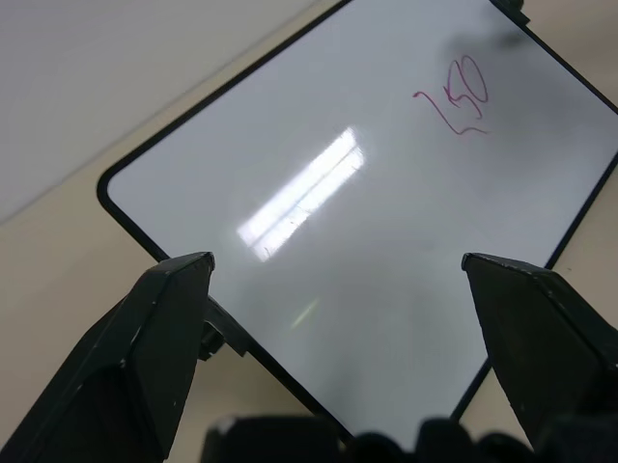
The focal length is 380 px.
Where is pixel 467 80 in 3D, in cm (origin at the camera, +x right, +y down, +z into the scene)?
(10.1, -9.8, 23.9)

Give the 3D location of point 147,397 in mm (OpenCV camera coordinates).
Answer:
(-27, 27, 63)

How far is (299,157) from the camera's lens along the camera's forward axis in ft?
0.624

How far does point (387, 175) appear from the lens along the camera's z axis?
0.658ft

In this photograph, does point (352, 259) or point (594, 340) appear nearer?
point (594, 340)

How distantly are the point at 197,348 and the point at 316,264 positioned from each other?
89mm

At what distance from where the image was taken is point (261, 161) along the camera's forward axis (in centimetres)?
18.3

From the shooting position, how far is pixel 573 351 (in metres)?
0.064

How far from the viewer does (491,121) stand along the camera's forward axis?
0.232 m

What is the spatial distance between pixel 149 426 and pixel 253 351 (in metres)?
0.093

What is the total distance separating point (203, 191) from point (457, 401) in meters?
0.146

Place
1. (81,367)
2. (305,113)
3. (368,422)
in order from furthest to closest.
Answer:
(305,113), (368,422), (81,367)

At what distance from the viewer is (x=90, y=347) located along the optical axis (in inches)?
2.38

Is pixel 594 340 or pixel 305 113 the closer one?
pixel 594 340

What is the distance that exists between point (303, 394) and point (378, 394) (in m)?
0.032

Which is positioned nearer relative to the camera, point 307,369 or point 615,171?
point 307,369

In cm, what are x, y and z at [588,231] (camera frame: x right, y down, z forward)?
(16.2, -0.1, 21.8)

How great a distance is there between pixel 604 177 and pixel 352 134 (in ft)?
0.550

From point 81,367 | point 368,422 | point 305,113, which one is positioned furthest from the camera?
point 305,113

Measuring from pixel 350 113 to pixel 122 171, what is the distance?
119 mm

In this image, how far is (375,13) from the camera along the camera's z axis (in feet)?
0.783

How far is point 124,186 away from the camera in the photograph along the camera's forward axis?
16.8 cm

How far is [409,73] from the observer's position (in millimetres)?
228
